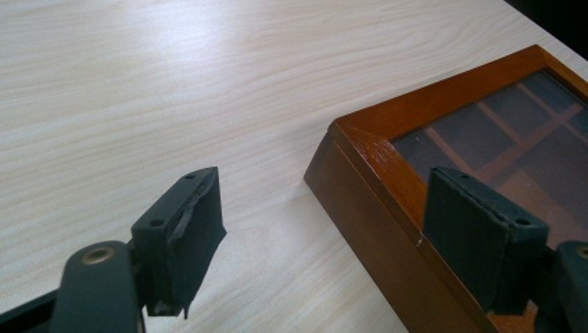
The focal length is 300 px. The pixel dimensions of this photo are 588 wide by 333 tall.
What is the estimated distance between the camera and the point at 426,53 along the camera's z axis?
1.132 feet

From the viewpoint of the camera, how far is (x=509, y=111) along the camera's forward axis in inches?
9.08

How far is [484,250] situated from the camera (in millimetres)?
72

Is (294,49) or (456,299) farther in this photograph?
(294,49)

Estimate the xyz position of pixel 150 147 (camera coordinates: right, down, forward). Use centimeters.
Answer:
(-9.3, -1.2, 19.5)

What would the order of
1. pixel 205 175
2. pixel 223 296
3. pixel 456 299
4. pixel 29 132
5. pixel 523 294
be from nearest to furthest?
1. pixel 523 294
2. pixel 205 175
3. pixel 456 299
4. pixel 223 296
5. pixel 29 132

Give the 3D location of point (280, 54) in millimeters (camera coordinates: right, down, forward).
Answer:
(-12, -104, 279)

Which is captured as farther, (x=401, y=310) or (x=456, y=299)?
(x=401, y=310)

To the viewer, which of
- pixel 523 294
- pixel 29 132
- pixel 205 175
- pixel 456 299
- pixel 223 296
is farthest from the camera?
pixel 29 132

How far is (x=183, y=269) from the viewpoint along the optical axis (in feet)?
0.239

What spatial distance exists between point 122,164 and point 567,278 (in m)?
0.204

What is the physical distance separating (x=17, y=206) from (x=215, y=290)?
114 millimetres

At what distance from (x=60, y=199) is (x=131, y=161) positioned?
4.1 centimetres

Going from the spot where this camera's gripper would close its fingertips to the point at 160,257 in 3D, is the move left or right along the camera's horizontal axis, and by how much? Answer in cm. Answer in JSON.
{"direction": "left", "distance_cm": 3.9}

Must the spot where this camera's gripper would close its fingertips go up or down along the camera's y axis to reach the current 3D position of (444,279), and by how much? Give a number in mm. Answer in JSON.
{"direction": "down", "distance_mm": 40}

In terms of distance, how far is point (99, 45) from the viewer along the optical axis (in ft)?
0.760

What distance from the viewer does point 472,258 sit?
0.077 m

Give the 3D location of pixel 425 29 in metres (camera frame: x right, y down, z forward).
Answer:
(0.164, -0.172, 0.375)

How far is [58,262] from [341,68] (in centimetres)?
25.9

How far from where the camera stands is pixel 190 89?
230 mm

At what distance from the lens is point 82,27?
0.237 meters

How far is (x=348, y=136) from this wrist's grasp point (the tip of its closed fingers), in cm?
5.7

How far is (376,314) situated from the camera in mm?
173

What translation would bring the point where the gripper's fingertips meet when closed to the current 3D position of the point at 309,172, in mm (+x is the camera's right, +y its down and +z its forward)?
(1, -3, 88)

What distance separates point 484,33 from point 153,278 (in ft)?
1.650

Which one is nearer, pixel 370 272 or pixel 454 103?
pixel 370 272

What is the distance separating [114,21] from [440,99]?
0.264 metres
